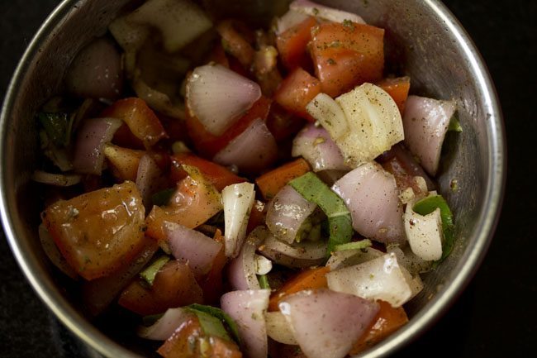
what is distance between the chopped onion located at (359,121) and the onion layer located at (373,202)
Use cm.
2.9 centimeters
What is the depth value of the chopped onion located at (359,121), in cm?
36.0 centimeters
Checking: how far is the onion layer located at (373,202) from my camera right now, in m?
0.354 meters
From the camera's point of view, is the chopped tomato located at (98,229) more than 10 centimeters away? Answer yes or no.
yes
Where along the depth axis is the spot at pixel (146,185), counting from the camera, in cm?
36.4 centimeters
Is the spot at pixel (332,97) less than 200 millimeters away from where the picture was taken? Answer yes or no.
no
